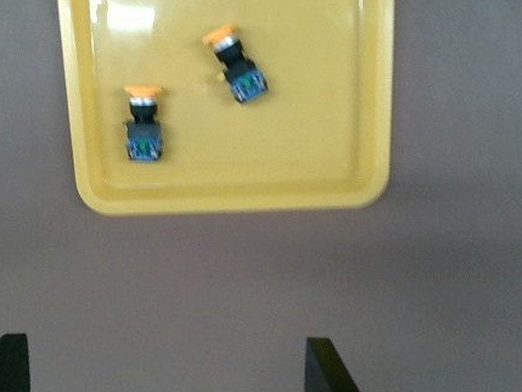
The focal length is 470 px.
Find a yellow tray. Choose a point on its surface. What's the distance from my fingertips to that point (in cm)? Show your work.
Where the fingertips would meet: at (171, 347), depth: about 16.4 cm
Yellow tray: at (321, 101), depth: about 50.8 cm
Ahead = object depth - fingertip depth = 50.8 - 16.4 = 34.4 cm
Right of the fingertips: about 13.9 cm
Down from the fingertips: about -14.0 cm
Distance = sqrt(ahead^2 + right^2 + down^2) = sqrt(34.4^2 + 13.9^2 + (-14.0)^2) = 39.7 cm
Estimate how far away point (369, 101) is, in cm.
49.6
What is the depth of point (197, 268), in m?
0.55
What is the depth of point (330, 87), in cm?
50.4
